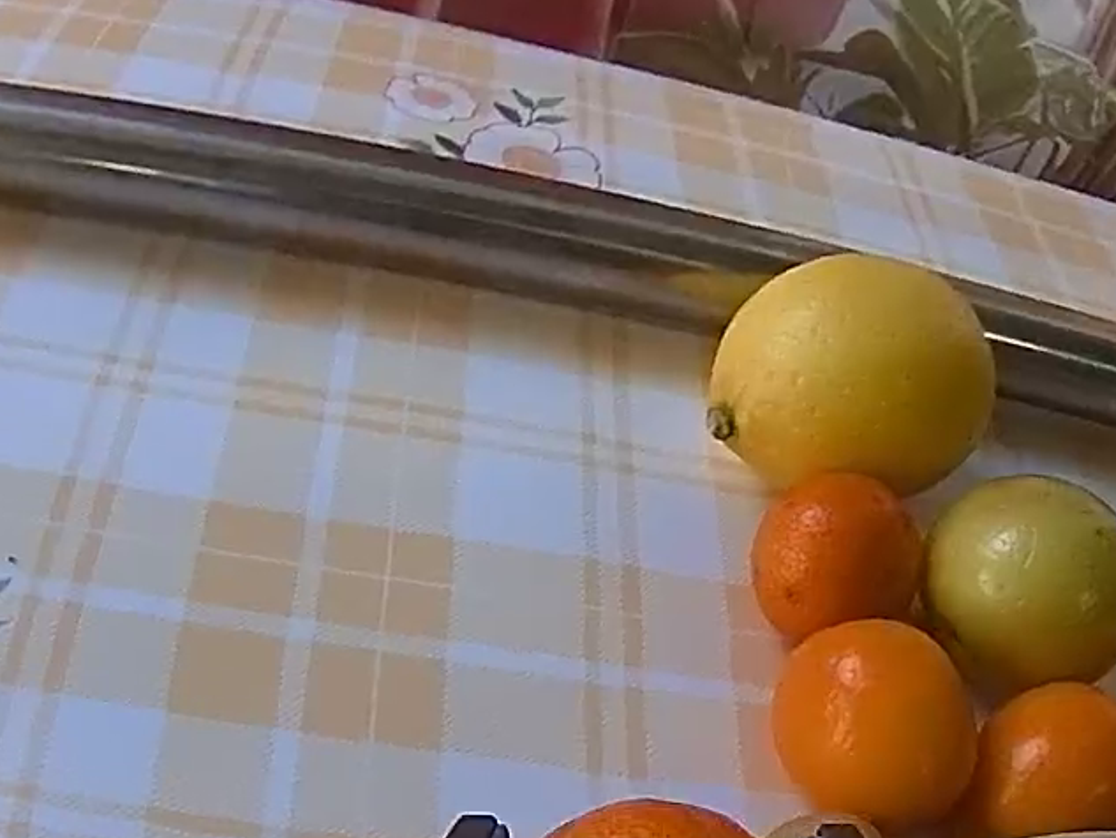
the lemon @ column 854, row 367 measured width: 59 mm
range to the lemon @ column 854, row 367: 260 mm
